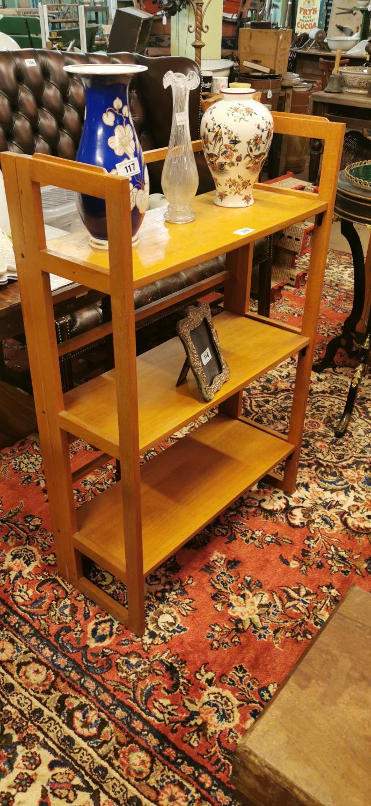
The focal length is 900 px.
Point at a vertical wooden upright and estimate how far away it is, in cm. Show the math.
Location: (125, 390)
Endpoints: (118, 184), (138, 632)
Size in the image = √((138 − 118)² + (632 − 184)²) = 448 px
Real size ≈ 78.5 cm
Distance from the camera = focal length × real size / size in the image = 900 × 78.5 / 448 = 157.7 cm
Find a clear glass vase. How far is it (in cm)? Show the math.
Location: (180, 152)
Endpoints: (179, 223), (180, 73)
Size in the image = √((180 − 179)² + (223 − 73)²) = 150 px
Real size ≈ 29.8 cm
Distance from the camera = focal length × real size / size in the image = 900 × 29.8 / 150 = 178.8 cm
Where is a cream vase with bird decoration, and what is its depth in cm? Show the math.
Location: (235, 144)
Endpoints: (232, 206), (239, 88)
Size in the image = √((239 − 232)² + (206 − 88)²) = 118 px
Real size ≈ 24.4 cm
Distance from the camera = focal length × real size / size in the image = 900 × 24.4 / 118 = 186.1 cm
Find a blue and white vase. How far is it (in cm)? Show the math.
Location: (111, 143)
Endpoints: (106, 64), (106, 246)
Size in the image = 246 − 64 = 182 px
Real size ≈ 32.2 cm
Distance from the camera = focal length × real size / size in the image = 900 × 32.2 / 182 = 159.2 cm
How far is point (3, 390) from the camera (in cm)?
266.7
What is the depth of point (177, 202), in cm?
182.7
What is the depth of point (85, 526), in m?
1.97
